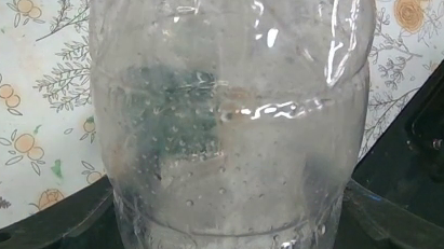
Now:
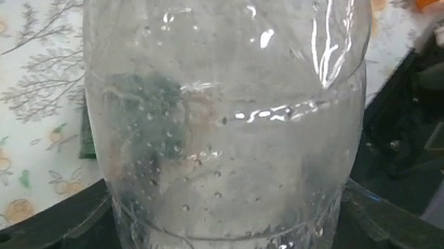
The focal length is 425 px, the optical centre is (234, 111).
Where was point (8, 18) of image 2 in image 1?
[43, 3]
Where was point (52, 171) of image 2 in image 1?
[84, 162]
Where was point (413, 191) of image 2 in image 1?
out of view
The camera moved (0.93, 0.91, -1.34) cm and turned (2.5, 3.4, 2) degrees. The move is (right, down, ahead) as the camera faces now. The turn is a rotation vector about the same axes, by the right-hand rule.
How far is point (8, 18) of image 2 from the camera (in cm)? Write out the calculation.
Same point in image 1: (43, 3)
Lens distortion: small
With the camera's turn undone = (43, 3) rotated by (-2.5, -3.4, -2) degrees = (10, 27)
Shift in y = 27 - 18 = 9 px, too small to triangulate
Depth by eye ≈ 30.2 cm
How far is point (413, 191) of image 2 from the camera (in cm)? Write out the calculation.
Same point in image 1: out of view, so can't triangulate
Depth by eye ≈ 45.3 cm
